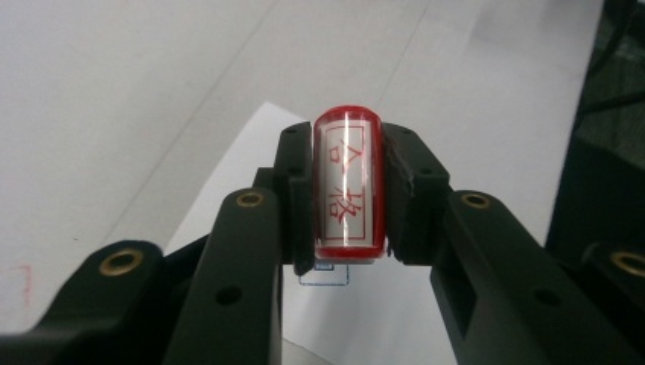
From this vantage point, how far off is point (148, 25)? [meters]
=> 0.208 meters
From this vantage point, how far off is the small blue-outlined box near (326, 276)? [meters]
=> 0.159 meters
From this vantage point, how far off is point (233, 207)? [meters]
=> 0.076 meters
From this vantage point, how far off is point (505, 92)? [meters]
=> 0.200 meters
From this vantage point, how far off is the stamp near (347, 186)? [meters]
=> 0.100 meters
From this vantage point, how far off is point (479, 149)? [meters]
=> 0.186 meters
